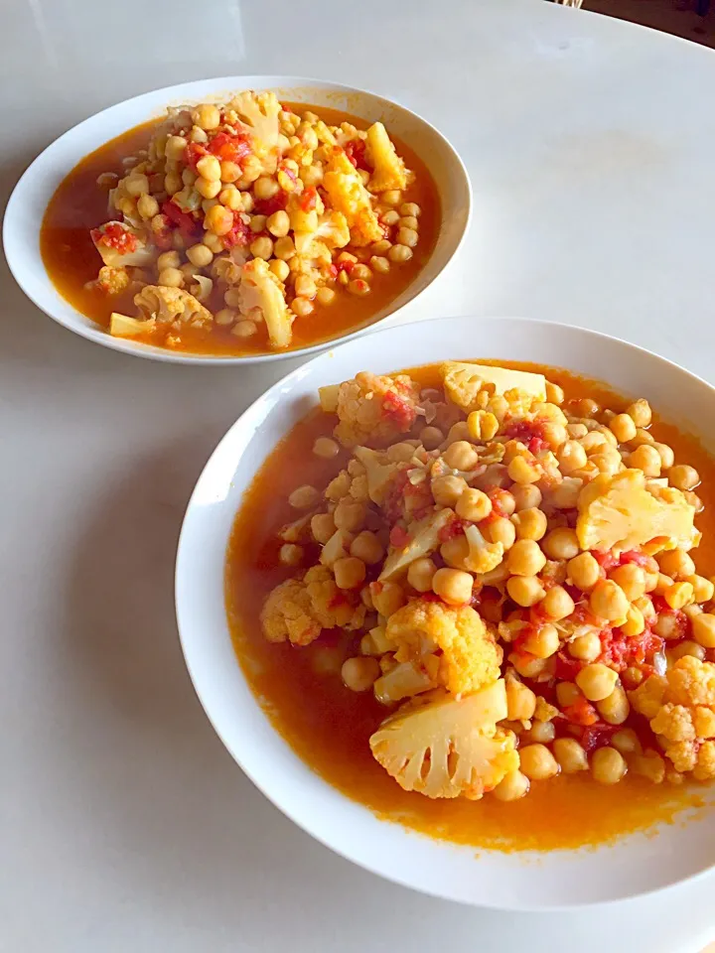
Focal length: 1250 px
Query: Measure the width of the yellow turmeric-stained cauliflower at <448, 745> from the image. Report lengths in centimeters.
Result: I'd estimate 4.9 cm.
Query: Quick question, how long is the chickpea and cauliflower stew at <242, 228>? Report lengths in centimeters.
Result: My estimate is 18.7 cm.
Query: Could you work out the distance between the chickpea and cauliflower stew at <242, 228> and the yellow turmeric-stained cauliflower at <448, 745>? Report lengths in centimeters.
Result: Somewhere around 27.2 cm.
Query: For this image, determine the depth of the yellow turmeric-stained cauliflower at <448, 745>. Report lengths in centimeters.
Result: Close to 43.3 cm.
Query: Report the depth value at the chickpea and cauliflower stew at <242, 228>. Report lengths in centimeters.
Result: About 58.4 cm from the camera.
